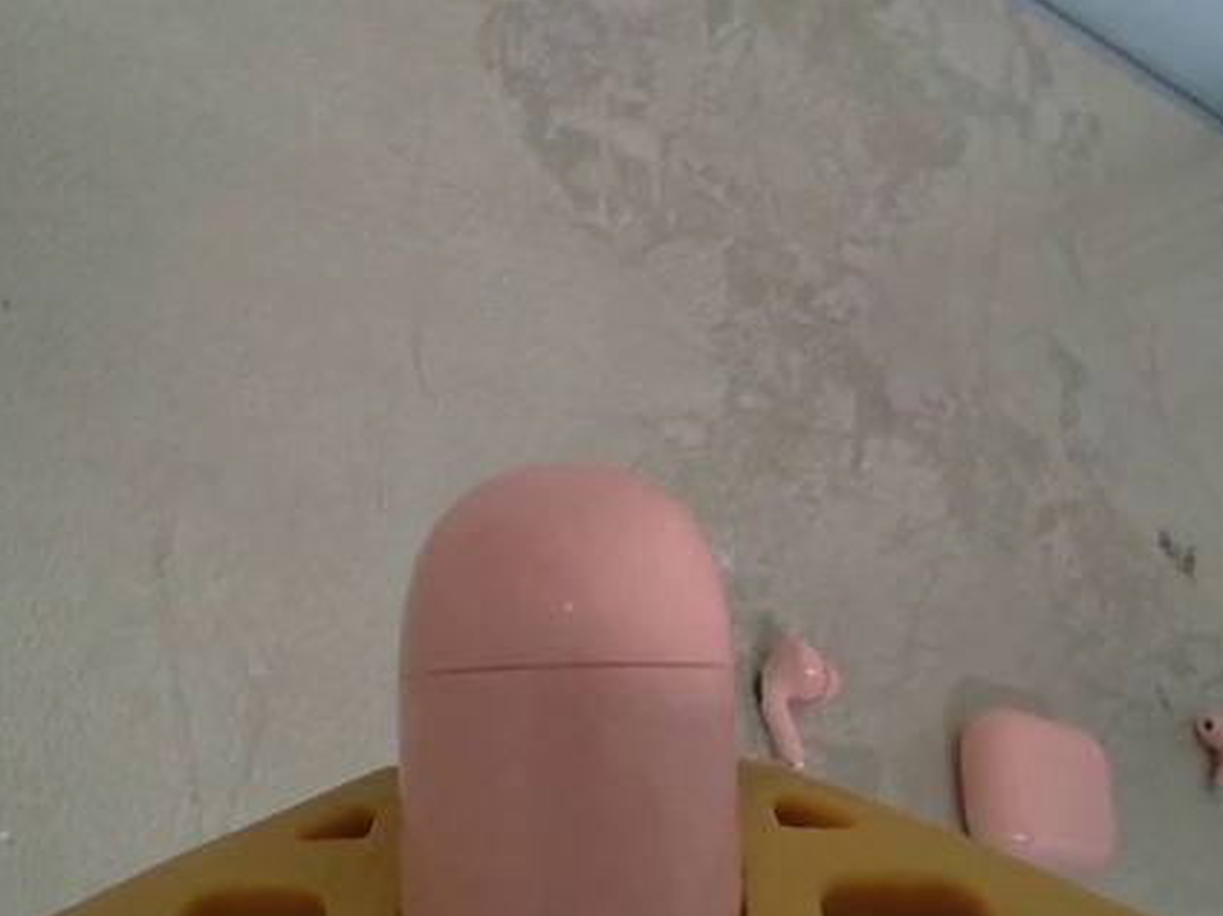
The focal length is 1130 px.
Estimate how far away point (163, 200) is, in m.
0.232
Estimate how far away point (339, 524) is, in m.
0.234
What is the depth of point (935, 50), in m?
0.474
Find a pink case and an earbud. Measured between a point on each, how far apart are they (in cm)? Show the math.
Pink case: at (1030, 775), depth ≈ 32.2 cm
Earbud: at (793, 677), depth ≈ 28.9 cm
Offset across the image ≈ 8.4 cm
Depth offset = 32.2 - 28.9 = 3.3 cm
Total distance = sqrt(offset across the image^2 + depth offset^2) = sqrt(8.4^2 + 3.3^2) = 9.0 cm
